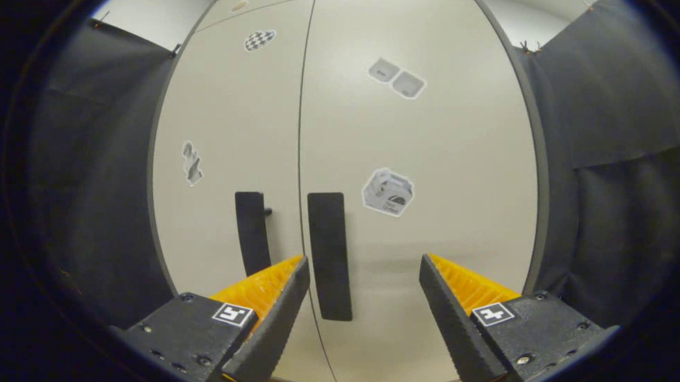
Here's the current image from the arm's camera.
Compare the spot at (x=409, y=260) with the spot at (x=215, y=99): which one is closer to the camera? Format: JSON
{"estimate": "spot at (x=409, y=260)"}
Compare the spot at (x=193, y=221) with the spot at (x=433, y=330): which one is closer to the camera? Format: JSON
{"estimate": "spot at (x=433, y=330)"}
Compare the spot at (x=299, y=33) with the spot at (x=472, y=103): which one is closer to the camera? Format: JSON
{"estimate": "spot at (x=472, y=103)"}
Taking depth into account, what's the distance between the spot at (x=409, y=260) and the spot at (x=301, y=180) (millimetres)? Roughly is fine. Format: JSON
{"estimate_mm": 134}
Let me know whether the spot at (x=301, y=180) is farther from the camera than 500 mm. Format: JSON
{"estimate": false}
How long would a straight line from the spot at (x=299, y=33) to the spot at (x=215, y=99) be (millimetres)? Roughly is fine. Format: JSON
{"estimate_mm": 146}
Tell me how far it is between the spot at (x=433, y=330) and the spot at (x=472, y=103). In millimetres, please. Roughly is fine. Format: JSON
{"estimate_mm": 284}
